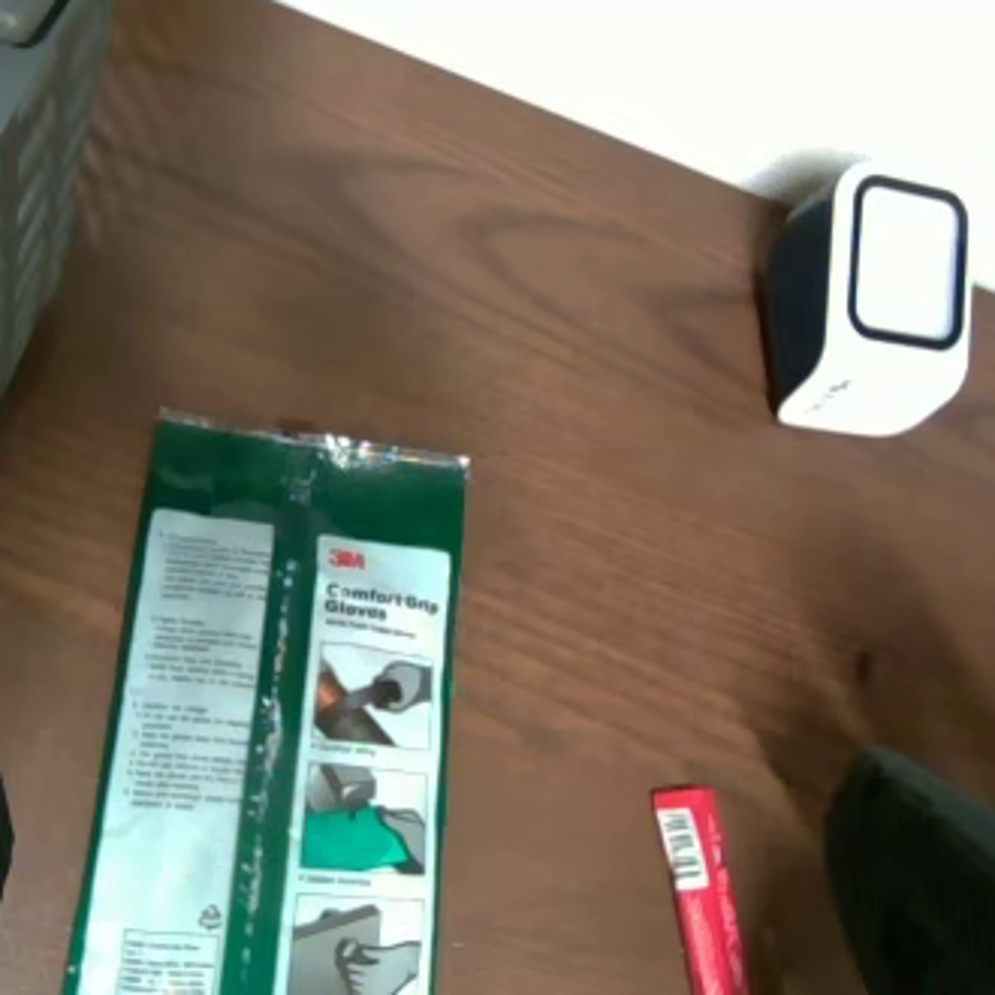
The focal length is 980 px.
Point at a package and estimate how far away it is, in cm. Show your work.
Position in the image: (260, 884)
Edges: (116, 703), (445, 747)
Size in pixels = √((445 − 116)² + (747 − 703)²) = 332 px
Real size ≈ 13.6 cm
Distance = focal length × real size / size in pixels = 980 × 13.6 / 332 = 40.1 cm
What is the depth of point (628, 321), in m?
0.530
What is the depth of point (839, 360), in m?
0.484
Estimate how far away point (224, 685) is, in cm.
39.9
